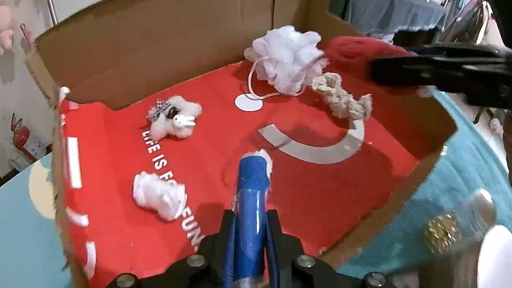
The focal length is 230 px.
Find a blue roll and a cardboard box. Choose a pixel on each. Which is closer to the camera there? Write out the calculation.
Blue roll: at (252, 185), depth ≈ 11.8 cm
Cardboard box: at (205, 17), depth ≈ 22.9 cm
Comparison: 11.8 < 22.9
Closer to the camera: blue roll
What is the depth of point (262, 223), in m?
0.109
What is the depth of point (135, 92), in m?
0.254
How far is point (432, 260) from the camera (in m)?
0.169
